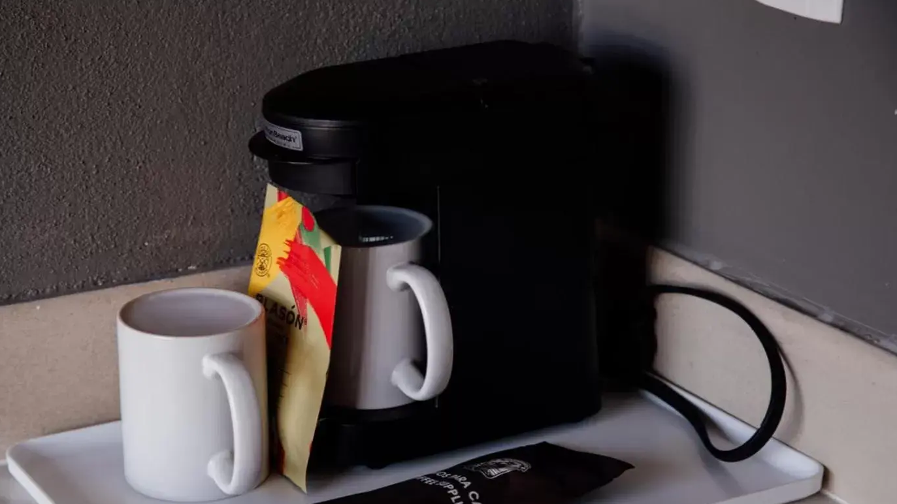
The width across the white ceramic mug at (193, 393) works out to 0.082 m.
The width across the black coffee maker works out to 0.168 m.
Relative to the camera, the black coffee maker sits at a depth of 1.193 m.
